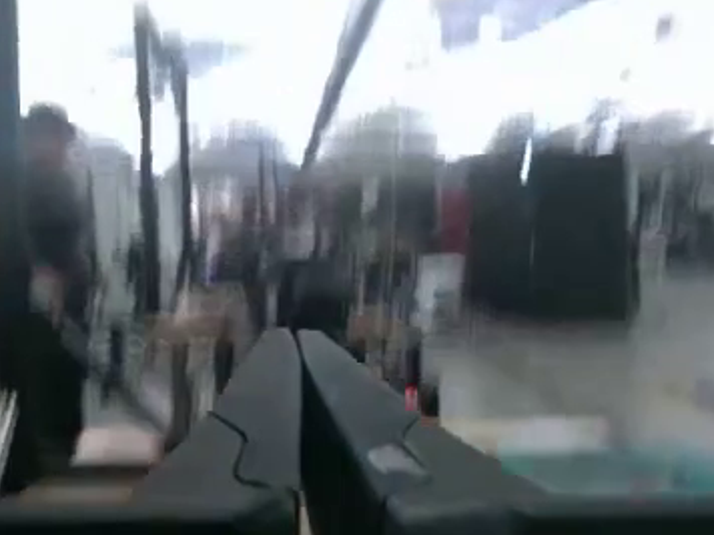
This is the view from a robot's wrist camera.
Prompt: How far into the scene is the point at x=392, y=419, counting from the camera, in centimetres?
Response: About 7.4 centimetres from the camera.

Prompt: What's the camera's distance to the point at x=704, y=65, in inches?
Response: Looks like 113.2 inches.

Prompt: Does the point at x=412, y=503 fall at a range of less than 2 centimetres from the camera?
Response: Nope.

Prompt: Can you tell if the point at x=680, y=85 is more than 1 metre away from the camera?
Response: Yep.

